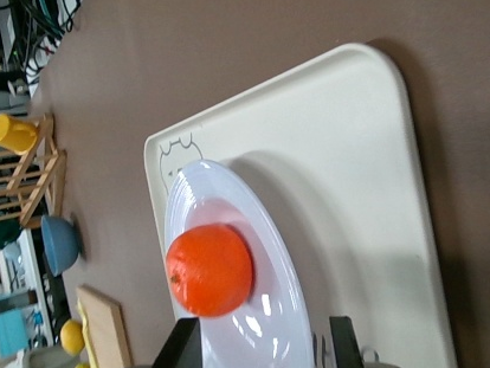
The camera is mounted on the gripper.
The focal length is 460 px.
the orange at 210,270 depth along approach from the fingertips: 17 centimeters.
sideways offset of the orange at 210,270 from fingertips: Left by 5 centimeters.
axial distance tip to the plate at 268,359: 18 centimeters.
